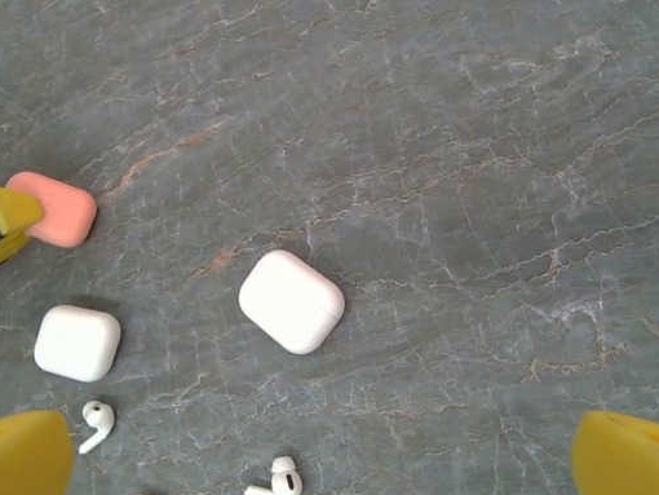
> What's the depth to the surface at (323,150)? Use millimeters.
326 mm.
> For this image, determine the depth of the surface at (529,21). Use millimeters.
309 mm.
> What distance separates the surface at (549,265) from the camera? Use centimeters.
26.0 cm.
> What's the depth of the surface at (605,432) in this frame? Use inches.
3.3 in.
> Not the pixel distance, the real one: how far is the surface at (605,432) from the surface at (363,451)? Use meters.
0.192 m.
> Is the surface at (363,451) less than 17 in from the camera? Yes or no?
Yes.
